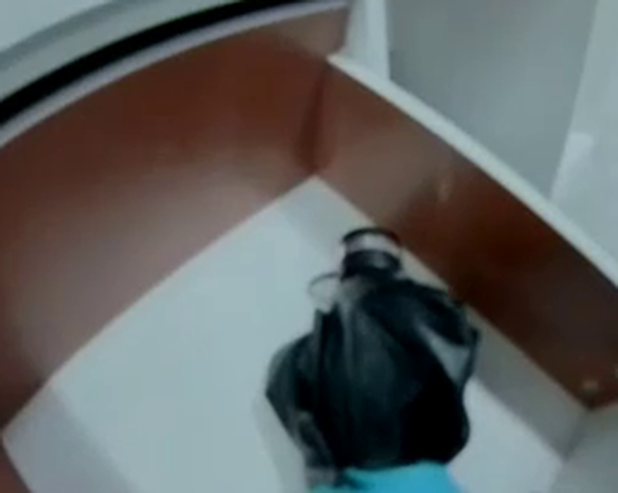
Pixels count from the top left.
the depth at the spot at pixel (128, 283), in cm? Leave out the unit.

20.7

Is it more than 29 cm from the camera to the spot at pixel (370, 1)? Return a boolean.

false

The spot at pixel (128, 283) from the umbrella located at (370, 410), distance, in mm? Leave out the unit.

155

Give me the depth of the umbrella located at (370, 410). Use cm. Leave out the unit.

12.7

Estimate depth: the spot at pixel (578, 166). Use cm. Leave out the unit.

79.4

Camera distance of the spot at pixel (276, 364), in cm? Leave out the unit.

18.3

